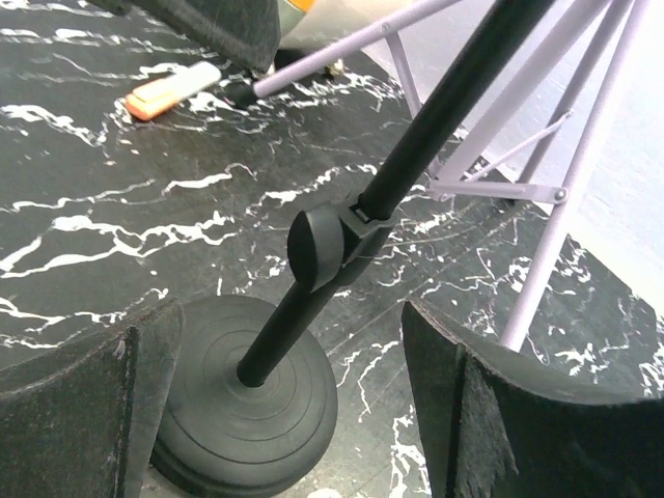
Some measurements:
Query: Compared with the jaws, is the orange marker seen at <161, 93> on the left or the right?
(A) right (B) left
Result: B
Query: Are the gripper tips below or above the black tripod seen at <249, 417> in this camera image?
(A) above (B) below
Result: A
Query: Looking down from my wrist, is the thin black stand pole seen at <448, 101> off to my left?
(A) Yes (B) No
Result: B
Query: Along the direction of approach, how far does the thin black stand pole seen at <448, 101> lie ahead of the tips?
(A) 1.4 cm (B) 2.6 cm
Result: B
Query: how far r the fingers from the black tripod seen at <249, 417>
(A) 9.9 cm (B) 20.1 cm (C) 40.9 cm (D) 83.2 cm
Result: A
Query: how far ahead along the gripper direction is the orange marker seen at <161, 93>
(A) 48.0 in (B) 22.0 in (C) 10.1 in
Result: C
